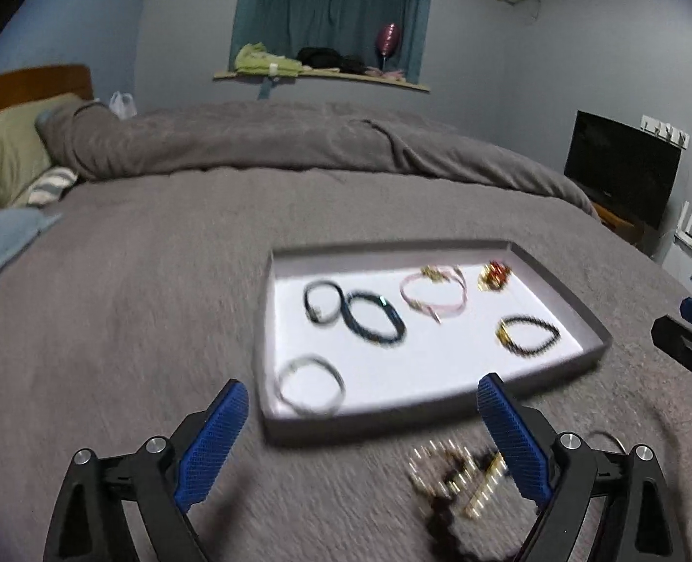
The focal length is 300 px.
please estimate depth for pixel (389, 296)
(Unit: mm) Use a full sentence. In camera coordinates, pixel (389, 296) has a depth of 293 mm.
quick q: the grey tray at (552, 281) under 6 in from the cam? Nope.
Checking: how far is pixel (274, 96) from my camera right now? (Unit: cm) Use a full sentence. Pixel (274, 96) sits 185.5 cm from the camera.
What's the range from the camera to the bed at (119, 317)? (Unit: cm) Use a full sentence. The camera sees the bed at (119, 317) at a depth of 23.5 cm.
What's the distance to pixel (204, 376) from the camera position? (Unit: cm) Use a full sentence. The distance between the lens and pixel (204, 376) is 19.7 cm.
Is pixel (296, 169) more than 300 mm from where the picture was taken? Yep.
